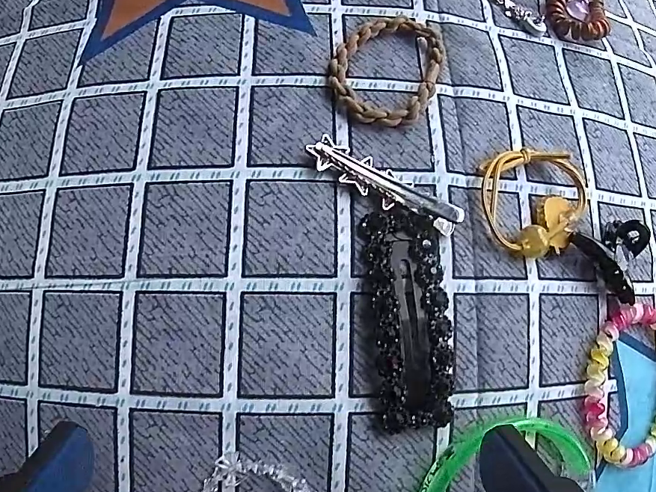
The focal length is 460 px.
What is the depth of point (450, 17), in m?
0.187
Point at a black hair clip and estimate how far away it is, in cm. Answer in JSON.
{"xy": [401, 253], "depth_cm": 17.0}
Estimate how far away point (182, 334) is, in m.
0.167
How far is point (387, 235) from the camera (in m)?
0.171
